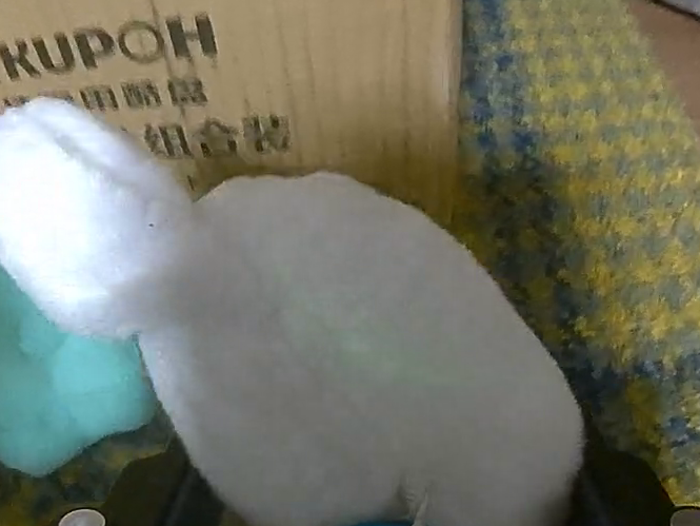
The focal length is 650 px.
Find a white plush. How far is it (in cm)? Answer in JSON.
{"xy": [355, 341], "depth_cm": 7.6}
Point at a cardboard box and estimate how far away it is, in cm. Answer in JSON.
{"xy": [165, 14], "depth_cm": 14.9}
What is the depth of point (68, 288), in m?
0.078
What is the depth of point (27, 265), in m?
0.080
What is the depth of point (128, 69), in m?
0.161
